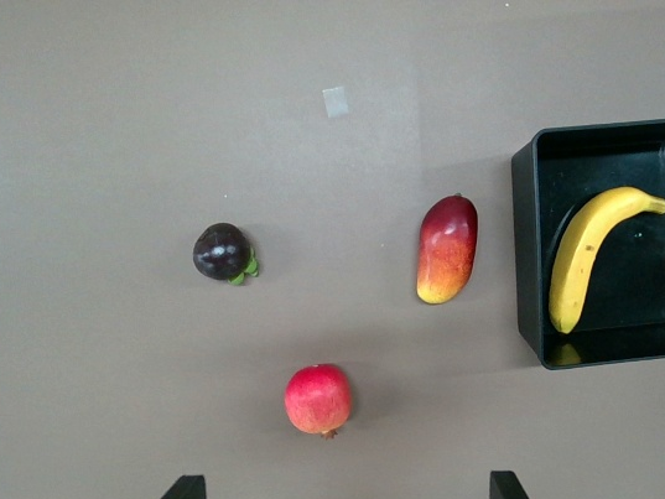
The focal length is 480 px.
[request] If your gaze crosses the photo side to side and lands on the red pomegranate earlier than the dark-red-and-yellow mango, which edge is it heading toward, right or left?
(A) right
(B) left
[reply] A
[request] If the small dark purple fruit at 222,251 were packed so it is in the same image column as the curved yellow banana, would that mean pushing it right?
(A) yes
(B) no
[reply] A
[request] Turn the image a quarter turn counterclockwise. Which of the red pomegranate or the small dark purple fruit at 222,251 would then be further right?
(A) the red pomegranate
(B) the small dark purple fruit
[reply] A
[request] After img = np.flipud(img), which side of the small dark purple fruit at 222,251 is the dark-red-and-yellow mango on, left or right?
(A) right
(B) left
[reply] A
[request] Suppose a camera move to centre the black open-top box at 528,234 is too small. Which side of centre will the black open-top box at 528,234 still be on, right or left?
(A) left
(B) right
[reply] B
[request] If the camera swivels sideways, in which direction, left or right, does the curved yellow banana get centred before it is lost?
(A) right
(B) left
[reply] A
